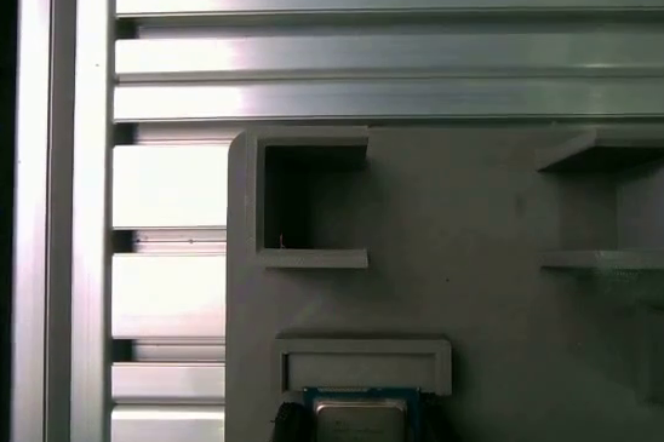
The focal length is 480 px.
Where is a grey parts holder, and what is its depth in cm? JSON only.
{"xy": [636, 187], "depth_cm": 15.2}
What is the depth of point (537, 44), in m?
0.17
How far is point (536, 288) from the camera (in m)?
0.16
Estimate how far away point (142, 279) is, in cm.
17.5
